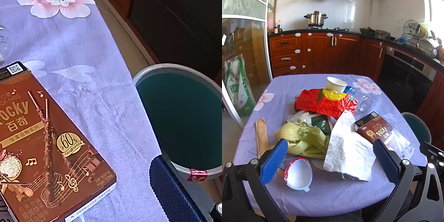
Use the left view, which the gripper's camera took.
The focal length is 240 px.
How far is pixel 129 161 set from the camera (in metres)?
0.265

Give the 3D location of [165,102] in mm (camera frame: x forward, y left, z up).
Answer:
(531, -122, 18)

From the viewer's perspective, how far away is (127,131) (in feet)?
0.950

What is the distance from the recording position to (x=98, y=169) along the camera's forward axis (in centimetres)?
22.8

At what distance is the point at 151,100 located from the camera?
20.28 inches

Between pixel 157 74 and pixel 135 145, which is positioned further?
pixel 157 74

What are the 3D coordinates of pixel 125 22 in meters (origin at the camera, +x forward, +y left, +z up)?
(1.193, -0.087, 0.448)

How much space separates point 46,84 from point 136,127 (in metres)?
0.128

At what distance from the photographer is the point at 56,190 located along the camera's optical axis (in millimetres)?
205

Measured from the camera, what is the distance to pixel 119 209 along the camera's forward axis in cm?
23.0

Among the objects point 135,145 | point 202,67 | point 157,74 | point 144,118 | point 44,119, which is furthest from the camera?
point 202,67

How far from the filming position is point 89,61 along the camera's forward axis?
0.350 m

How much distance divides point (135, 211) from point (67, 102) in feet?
0.507

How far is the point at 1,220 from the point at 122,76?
0.802ft

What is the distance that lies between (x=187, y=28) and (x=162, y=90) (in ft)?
1.305

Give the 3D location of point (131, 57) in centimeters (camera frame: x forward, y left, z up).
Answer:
(111.4, -10.1, 24.6)

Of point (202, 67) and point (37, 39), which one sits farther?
point (202, 67)

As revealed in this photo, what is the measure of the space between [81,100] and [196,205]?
23.8cm

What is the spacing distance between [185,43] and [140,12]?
337 mm

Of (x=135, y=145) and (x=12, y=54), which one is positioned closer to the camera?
(x=135, y=145)

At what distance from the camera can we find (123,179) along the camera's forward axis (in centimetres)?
25.1

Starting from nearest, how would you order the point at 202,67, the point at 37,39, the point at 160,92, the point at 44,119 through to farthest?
the point at 44,119 < the point at 37,39 < the point at 160,92 < the point at 202,67

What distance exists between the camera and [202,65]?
0.757 meters
